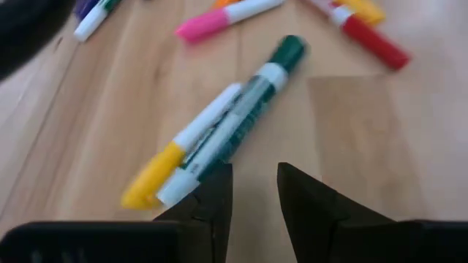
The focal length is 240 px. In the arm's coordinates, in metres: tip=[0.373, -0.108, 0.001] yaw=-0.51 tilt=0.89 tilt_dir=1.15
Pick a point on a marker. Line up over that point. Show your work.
Marker: at (139, 199)
Going straight down, the gripper lands at: (258, 182)
Error right in the picture ≈ -0.055 m
Error up in the picture ≈ -0.011 m
Picture right, in the arm's axes = (cos(yaw), sin(yaw)) = (cos(-0.51), sin(-0.51)) = (0.873, -0.488)
Picture up, in the arm's axes = (-sin(yaw), cos(yaw)) = (0.488, 0.873)
Move = error right × picture right + error up × picture up = -0.055 × (0.873, -0.488) + (-0.011) × (0.488, 0.873) = (-0.053, 0.017) m
Goal = tip + move = (0.373, -0.108) + (-0.053, 0.017) = (0.320, -0.091) m
Length of the move = √((-0.053)² + 0.017²) = 0.056 m
Lined up before moving (within 0.02 m)? 0.056 ≥ 0.02, so no
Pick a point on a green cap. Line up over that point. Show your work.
Green cap: at (289, 52)
Going straight down, the gripper lands at: (258, 182)
Error right in the picture ≈ 0.022 m
Error up in the picture ≈ 0.072 m
Picture right, in the arm's axes = (cos(yaw), sin(yaw)) = (cos(-0.51), sin(-0.51)) = (0.873, -0.488)
Picture up, in the arm's axes = (-sin(yaw), cos(yaw)) = (0.488, 0.873)
Move = error right × picture right + error up × picture up = 0.022 × (0.873, -0.488) + 0.072 × (0.488, 0.873) = (0.054, 0.052) m
Goal = tip + move = (0.373, -0.108) + (0.054, 0.052) = (0.427, -0.056) m
Length of the move = √(0.054² + 0.052²) = 0.075 m
Lined up before moving (within 0.02 m)? 0.075 ≥ 0.02, so no
